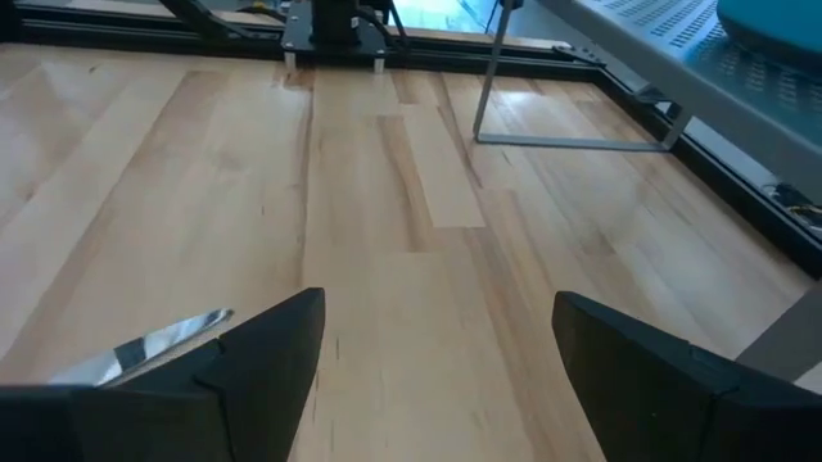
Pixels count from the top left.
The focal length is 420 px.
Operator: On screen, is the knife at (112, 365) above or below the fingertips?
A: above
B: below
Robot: B
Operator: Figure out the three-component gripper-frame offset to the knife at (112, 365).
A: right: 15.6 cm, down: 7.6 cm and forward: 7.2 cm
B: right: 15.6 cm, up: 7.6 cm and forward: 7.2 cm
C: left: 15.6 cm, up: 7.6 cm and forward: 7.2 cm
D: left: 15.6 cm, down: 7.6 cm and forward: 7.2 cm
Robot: D
